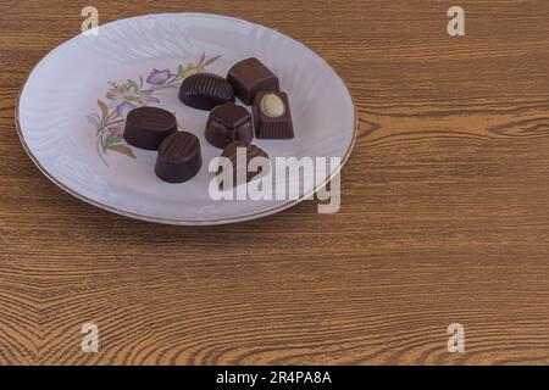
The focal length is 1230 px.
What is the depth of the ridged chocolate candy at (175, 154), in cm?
78.8
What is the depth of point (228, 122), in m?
0.813
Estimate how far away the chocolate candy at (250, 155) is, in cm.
78.9
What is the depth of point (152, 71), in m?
0.843
